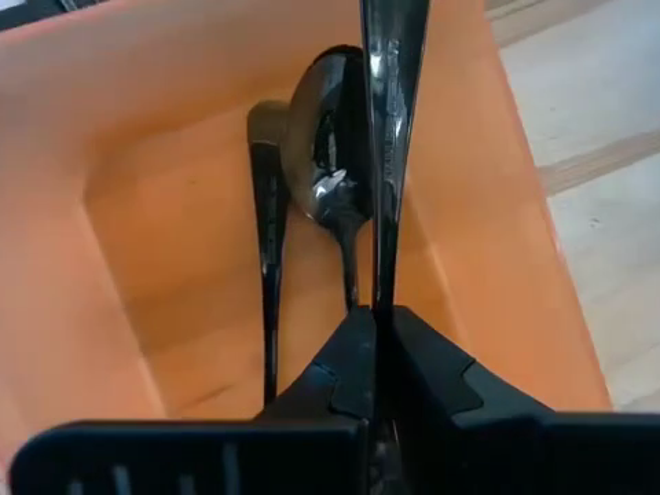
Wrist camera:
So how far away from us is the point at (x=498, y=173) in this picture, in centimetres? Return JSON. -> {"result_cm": 16.7}
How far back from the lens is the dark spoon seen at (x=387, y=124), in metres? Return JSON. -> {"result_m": 0.095}
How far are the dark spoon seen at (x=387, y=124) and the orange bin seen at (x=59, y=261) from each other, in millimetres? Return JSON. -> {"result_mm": 125}
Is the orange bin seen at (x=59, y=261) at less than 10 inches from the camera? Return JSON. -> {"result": true}
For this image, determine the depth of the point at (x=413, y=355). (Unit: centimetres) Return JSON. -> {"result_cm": 7.7}
